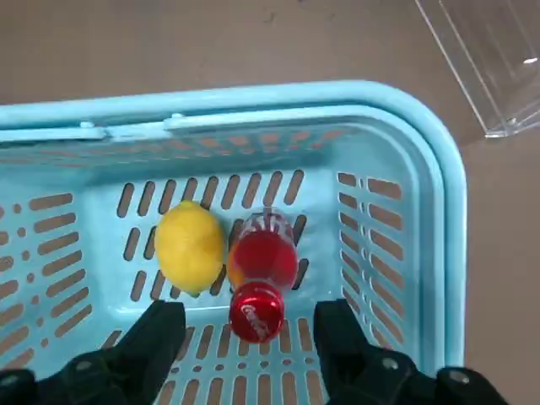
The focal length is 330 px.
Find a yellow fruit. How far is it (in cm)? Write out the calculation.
Location: (190, 246)
Opposite edges: (168, 280), (212, 214)
Size in the image = √((212 − 168)² + (280 − 214)²) = 79 px
True size ≈ 7.2 cm
Depth = focal length × true size ÷ size in the image = 330 × 7.2 ÷ 79 = 30.1 cm
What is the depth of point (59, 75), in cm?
32.0
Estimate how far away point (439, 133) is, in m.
0.155
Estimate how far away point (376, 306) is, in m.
0.251
